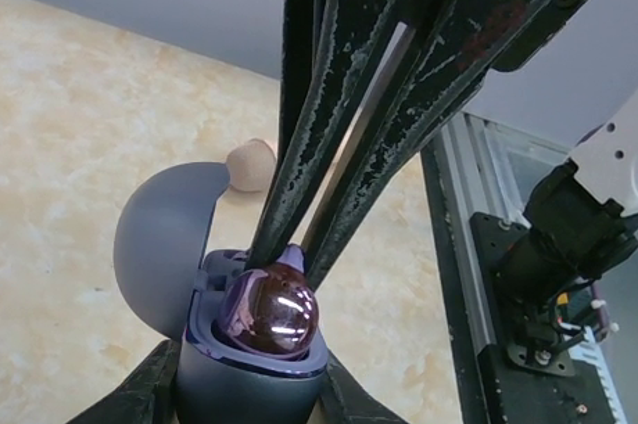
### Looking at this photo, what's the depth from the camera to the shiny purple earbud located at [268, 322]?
10.5cm.

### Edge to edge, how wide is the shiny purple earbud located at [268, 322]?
1.8cm.

